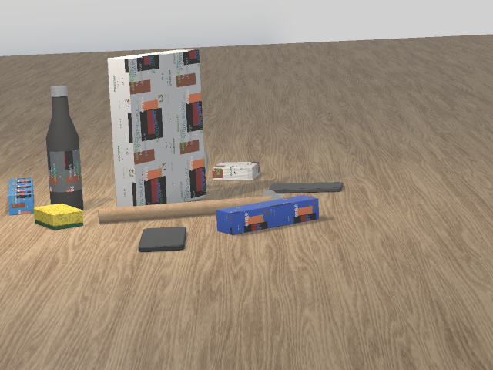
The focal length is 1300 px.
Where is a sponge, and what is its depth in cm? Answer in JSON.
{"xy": [58, 216], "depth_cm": 224.2}
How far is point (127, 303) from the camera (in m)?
1.737
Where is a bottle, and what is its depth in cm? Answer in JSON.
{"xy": [63, 153], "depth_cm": 237.4}
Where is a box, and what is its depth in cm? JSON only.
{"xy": [21, 196], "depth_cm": 239.6}
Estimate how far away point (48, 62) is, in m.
6.307
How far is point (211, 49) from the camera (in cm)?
665.6
